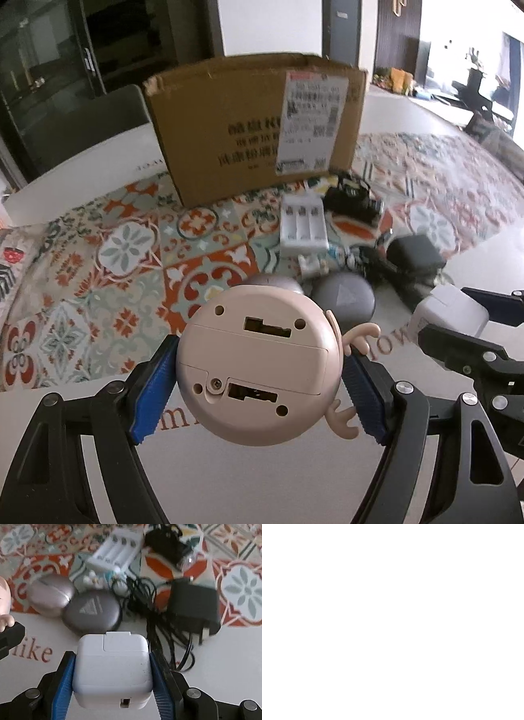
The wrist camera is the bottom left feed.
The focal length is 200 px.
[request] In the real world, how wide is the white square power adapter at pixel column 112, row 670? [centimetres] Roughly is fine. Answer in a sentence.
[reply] The white square power adapter at pixel column 112, row 670 is approximately 4 centimetres in width.
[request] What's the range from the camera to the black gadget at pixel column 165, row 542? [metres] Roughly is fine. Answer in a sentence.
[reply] The estimated depth of the black gadget at pixel column 165, row 542 from the camera is 0.23 metres.
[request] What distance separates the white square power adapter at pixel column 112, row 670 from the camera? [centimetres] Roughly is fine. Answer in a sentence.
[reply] Looking through the camera, the white square power adapter at pixel column 112, row 670 is about 10 centimetres away.
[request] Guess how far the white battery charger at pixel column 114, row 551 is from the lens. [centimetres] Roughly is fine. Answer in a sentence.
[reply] In this image, the depth of the white battery charger at pixel column 114, row 551 is roughly 25 centimetres.
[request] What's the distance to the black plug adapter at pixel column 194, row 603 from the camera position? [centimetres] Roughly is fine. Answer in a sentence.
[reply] Along the camera's viewing axis, the black plug adapter at pixel column 194, row 603 is 17 centimetres out.
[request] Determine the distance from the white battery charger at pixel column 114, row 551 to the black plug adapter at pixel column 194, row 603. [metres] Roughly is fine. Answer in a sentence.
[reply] The direct distance between the white battery charger at pixel column 114, row 551 and the black plug adapter at pixel column 194, row 603 works out to 0.13 metres.
